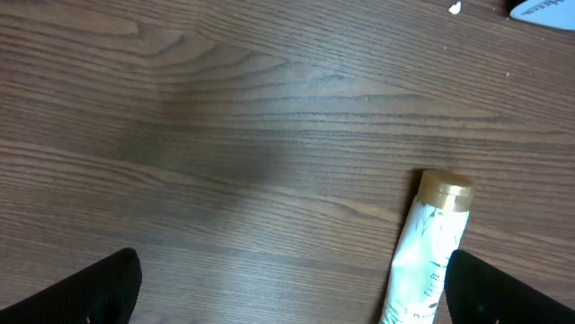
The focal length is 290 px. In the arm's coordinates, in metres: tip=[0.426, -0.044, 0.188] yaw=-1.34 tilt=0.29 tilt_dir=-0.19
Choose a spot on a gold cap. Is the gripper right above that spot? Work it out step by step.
Gold cap: at (446, 190)
Going straight down, the gripper lands at: (262, 159)
Error right in the image ~ 0.166 m
Error up in the image ~ -0.023 m
Image right, in the arm's axes = (cos(yaw), sin(yaw)) = (cos(-1.34), sin(-1.34)) = (0.229, -0.973)
Image up, in the arm's axes = (-sin(yaw), cos(yaw)) = (0.973, 0.229)
Move = error right * image right + error up * image up = 0.166 * (0.229, -0.973) + (-0.023) * (0.973, 0.229) = (0.016, -0.167) m
New position = tip + move = (0.426, -0.044) + (0.016, -0.167) = (0.442, -0.211) m
Distance to move = sqrt(0.016**2 + (-0.167)**2) = 0.168 m
Lined up (within 0.02 m)? 0.168 >= 0.02, so no
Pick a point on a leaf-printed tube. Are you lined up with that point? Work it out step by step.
Leaf-printed tube: at (437, 216)
Going straight down, the gripper lands at: (262, 159)
Error right in the image ~ 0.162 m
Error up in the image ~ -0.048 m
Image right, in the arm's axes = (cos(yaw), sin(yaw)) = (cos(-1.34), sin(-1.34)) = (0.229, -0.973)
Image up, in the arm's axes = (-sin(yaw), cos(yaw)) = (0.973, 0.229)
Move = error right * image right + error up * image up = 0.162 * (0.229, -0.973) + (-0.048) * (0.973, 0.229) = (-0.010, -0.169) m
New position = tip + move = (0.426, -0.044) + (-0.010, -0.169) = (0.416, -0.213) m
Distance to move = sqrt((-0.010)**2 + (-0.169)**2) = 0.169 m
Lined up (within 0.02 m)? 0.169 >= 0.02, so no
